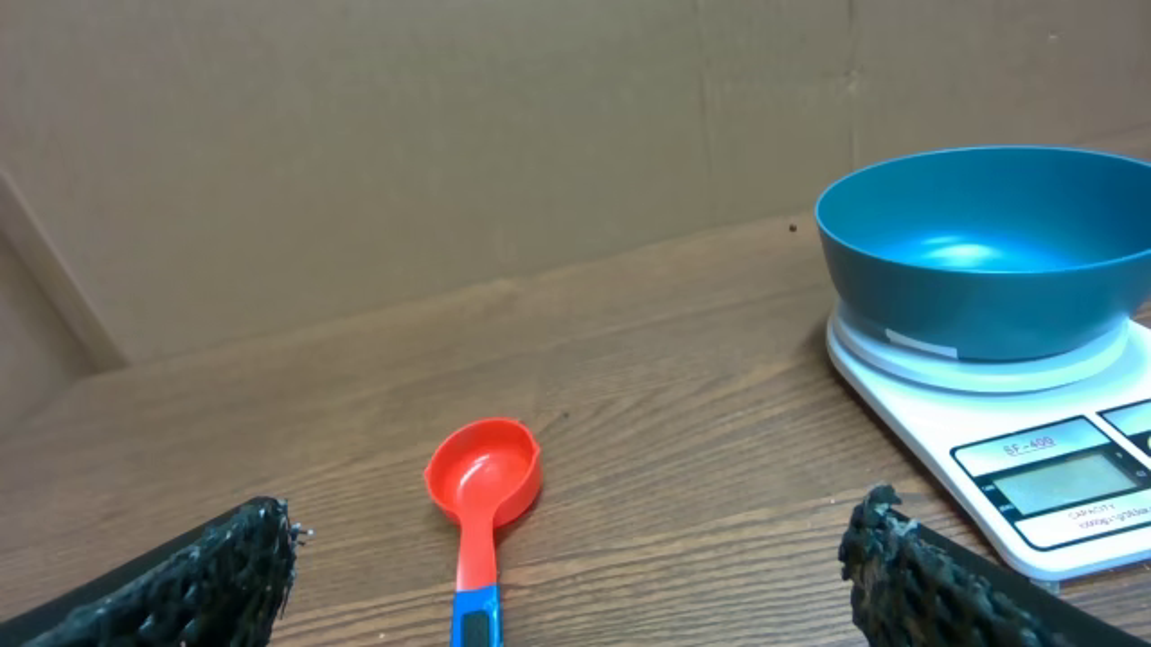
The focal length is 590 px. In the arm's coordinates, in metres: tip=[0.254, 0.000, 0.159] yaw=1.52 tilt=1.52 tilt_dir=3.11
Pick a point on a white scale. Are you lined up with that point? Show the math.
White scale: at (1026, 430)
Going straight down, the gripper lands: below the picture
Error right in the picture ≈ 0.188 m
Error up in the picture ≈ 0.151 m
Picture right, in the arm's axes = (cos(yaw), sin(yaw)) = (cos(1.52), sin(1.52)) = (0.051, 0.999)
Picture up, in the arm's axes = (-sin(yaw), cos(yaw)) = (-0.999, 0.051)
Move = error right · picture right + error up · picture up = 0.188 · (0.051, 0.999) + 0.151 · (-0.999, 0.051) = (-0.141, 0.196) m
New position = tip + move = (0.254, 0.000) + (-0.141, 0.196) = (0.113, 0.196) m
Length of the move = √((-0.141)² + 0.196²) = 0.241 m
Lined up (within 0.02 m)? 0.241 ≥ 0.02, so no
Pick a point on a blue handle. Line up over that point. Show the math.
Blue handle: at (477, 599)
Going straight down, the gripper lands: below the picture
Error right in the picture ≈ -0.077 m
Error up in the picture ≈ 0.103 m
Picture right, in the arm's axes = (cos(yaw), sin(yaw)) = (cos(1.52), sin(1.52)) = (0.051, 0.999)
Picture up, in the arm's axes = (-sin(yaw), cos(yaw)) = (-0.999, 0.051)
Move = error right · picture right + error up · picture up = -0.077 · (0.051, 0.999) + 0.103 · (-0.999, 0.051) = (-0.107, -0.072) m
New position = tip + move = (0.254, 0.000) + (-0.107, -0.072) = (0.147, -0.072) m
Length of the move = √((-0.107)² + (-0.072)²) = 0.129 m
Lined up to begin with (within 0.02 m)? 0.129 ≥ 0.02, so no
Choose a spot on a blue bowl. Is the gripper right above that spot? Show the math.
Blue bowl: at (990, 239)
Going straight down, the gripper lands: below the picture
Error right in the picture ≈ 0.248 m
Error up in the picture ≈ 0.288 m
Picture right, in the arm's axes = (cos(yaw), sin(yaw)) = (cos(1.52), sin(1.52)) = (0.051, 0.999)
Picture up, in the arm's axes = (-sin(yaw), cos(yaw)) = (-0.999, 0.051)
Move = error right · picture right + error up · picture up = 0.248 · (0.051, 0.999) + 0.288 · (-0.999, 0.051) = (-0.275, 0.262) m
New position = tip + move = (0.254, 0.000) + (-0.275, 0.262) = (-0.021, 0.262) m
Length of the move = √((-0.275)² + 0.262²) = 0.380 m
Lined up (within 0.02 m)? 0.380 ≥ 0.02, so no
